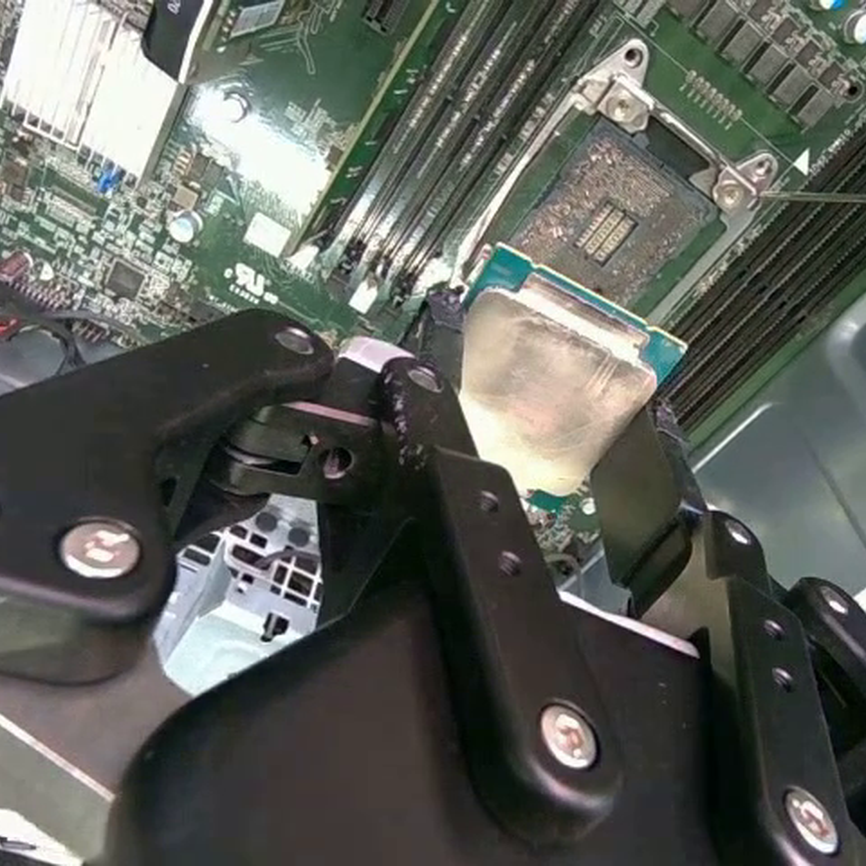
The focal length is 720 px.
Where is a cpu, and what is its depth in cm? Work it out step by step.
Location: (554, 396)
Edges: (462, 334), (624, 428)
Span in pixels = sqrt((624 - 462)^2 + (428 - 334)^2) = 187 px
Real span ≈ 4.0 cm
Depth = focal length * real span / span in pixels = 720 * 4.0 / 187 = 15.4 cm
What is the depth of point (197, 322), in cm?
26.9
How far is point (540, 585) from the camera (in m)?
0.08
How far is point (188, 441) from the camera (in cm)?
8.0
